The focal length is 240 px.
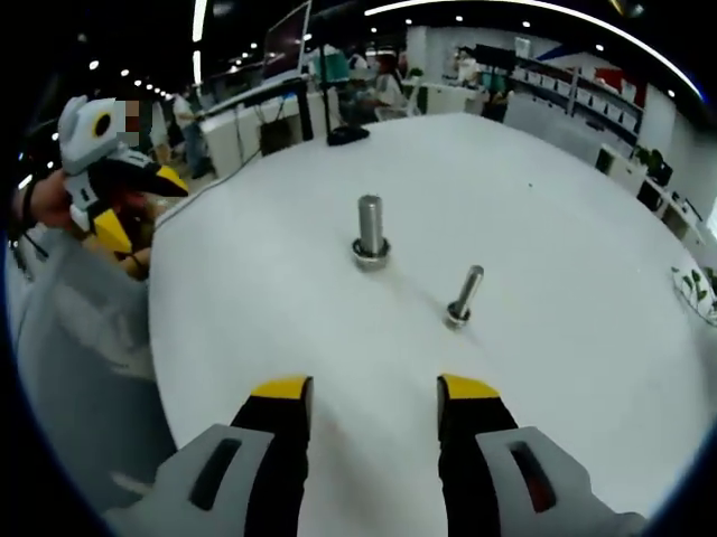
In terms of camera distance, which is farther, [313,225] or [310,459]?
[313,225]

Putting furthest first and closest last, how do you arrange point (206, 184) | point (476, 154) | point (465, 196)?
1. point (206, 184)
2. point (476, 154)
3. point (465, 196)

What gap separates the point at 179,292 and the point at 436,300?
0.28 meters

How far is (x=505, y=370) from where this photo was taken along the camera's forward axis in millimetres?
146

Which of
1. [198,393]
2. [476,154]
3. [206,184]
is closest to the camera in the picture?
[198,393]

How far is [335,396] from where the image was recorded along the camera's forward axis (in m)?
0.15

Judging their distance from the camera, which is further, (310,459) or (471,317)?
(471,317)

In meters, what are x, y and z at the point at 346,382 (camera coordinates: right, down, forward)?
(-0.014, 0.075, 0.153)

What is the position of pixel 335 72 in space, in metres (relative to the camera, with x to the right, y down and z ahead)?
(-0.241, -1.584, 1.355)

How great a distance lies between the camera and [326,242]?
0.25 meters

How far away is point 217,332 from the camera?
0.596ft

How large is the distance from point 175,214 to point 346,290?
414mm

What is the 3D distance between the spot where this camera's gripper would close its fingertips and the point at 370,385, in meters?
0.03

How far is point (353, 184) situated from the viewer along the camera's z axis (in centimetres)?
34.0

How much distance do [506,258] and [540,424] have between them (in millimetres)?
169

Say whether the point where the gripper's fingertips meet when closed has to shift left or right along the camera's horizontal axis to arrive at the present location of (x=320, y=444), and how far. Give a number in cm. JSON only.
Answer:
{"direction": "left", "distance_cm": 3.3}

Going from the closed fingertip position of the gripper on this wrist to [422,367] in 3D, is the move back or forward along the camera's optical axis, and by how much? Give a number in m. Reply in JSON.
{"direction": "forward", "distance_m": 0.031}

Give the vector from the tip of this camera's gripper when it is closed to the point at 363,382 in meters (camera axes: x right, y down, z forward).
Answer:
(-0.006, 0.013, 0.027)

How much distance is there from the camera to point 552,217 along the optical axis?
27.3cm

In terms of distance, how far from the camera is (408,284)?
208mm

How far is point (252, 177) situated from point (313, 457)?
0.46 metres

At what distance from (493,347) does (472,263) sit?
90mm

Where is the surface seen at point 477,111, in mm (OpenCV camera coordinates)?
(1691, -2474, 2701)

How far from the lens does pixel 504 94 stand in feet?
7.60

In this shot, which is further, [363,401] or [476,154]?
[476,154]

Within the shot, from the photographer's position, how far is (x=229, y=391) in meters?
0.15

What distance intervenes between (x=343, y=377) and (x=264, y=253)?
6.44 inches
